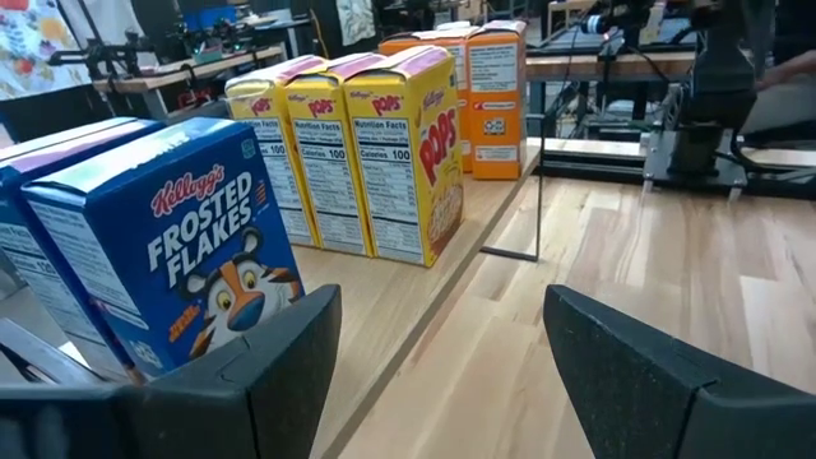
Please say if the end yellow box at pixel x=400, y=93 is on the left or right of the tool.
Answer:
Left
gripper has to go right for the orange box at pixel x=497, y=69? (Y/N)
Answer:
Y
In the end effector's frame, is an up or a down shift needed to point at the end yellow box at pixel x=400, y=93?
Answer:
Up
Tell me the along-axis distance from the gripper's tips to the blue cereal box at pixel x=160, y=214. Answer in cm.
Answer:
4.0 cm
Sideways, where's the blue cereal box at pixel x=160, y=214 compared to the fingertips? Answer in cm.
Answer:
Left by 9.8 cm
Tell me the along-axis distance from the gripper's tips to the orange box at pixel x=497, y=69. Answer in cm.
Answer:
25.4 cm
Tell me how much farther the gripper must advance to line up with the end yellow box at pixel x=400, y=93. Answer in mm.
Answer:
135 mm
